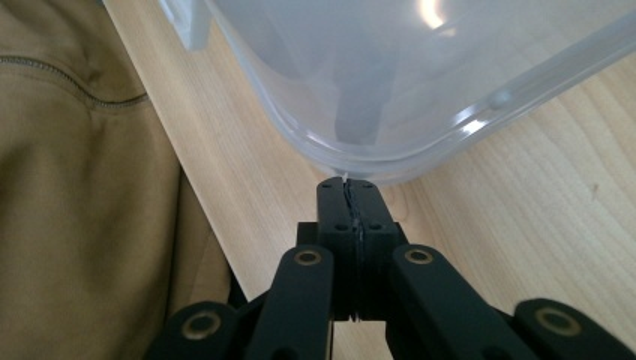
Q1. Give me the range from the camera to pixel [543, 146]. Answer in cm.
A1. 19.2

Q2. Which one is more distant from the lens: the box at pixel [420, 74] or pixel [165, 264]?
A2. pixel [165, 264]

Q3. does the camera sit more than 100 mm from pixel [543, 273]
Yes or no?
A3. Yes.

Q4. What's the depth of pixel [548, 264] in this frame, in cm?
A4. 18.6

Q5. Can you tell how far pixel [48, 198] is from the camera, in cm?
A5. 19.5

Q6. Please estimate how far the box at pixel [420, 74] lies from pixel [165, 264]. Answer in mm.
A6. 233

